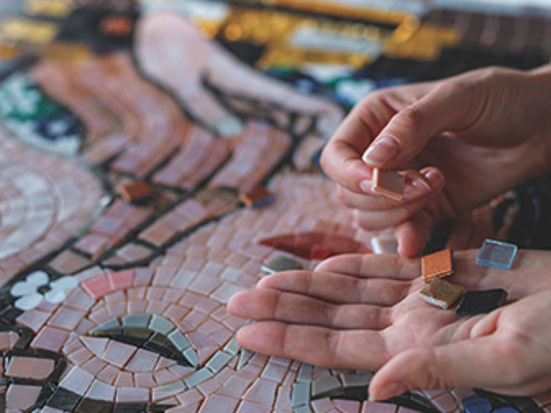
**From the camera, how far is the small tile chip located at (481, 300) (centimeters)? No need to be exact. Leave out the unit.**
47

